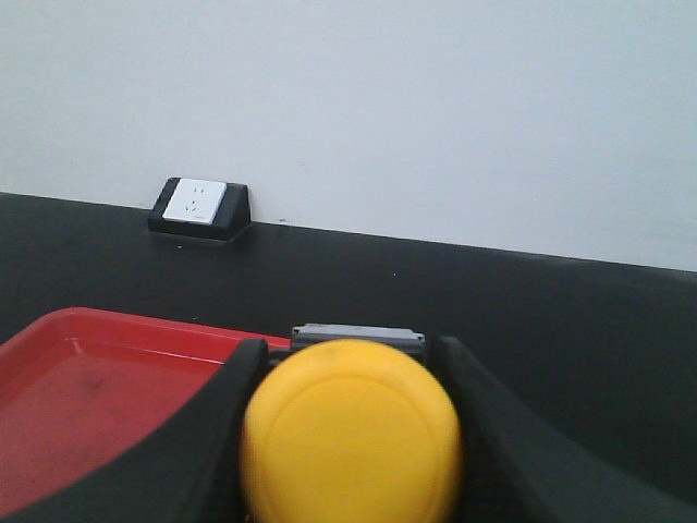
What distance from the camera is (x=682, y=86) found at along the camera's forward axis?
0.704 m

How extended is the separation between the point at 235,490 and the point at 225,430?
0.51 inches

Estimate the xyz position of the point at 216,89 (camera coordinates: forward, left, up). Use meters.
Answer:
(0.872, 0.211, 0.248)

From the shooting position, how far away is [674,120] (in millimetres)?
726

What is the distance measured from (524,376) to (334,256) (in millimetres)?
349

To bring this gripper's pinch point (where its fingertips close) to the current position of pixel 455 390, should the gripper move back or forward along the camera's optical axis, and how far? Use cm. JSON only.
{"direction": "back", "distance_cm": 2.5}

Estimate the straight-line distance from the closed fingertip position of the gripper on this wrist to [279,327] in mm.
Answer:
551

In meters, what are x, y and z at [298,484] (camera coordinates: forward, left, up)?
(0.086, 0.008, -0.038)

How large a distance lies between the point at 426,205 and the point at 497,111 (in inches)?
7.03

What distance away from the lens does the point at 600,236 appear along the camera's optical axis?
81.8 cm

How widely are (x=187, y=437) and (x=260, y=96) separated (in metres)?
0.829

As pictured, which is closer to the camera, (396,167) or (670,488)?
(670,488)

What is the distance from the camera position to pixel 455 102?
2.577ft

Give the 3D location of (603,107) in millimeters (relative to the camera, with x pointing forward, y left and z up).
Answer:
(740, -348, 186)

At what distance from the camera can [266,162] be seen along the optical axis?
0.906 m

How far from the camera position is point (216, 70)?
2.813ft

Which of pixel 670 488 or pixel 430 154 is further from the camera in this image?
pixel 430 154

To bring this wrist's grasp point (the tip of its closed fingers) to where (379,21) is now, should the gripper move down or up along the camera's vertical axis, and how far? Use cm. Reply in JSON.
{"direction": "up", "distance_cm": 34.2}

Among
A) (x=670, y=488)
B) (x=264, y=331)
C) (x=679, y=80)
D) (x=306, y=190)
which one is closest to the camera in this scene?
(x=670, y=488)

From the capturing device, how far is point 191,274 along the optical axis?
0.780 metres

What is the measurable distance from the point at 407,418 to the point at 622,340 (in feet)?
2.110

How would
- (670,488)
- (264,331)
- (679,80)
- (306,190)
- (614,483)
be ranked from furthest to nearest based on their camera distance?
1. (306,190)
2. (679,80)
3. (264,331)
4. (670,488)
5. (614,483)

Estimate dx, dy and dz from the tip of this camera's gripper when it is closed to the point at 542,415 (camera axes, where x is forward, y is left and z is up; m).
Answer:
(0.410, -0.191, -0.138)

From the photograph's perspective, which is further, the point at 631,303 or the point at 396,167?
the point at 396,167

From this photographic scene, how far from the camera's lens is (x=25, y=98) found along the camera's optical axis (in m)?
0.975

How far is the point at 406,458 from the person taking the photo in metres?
0.088

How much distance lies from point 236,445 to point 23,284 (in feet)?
2.592
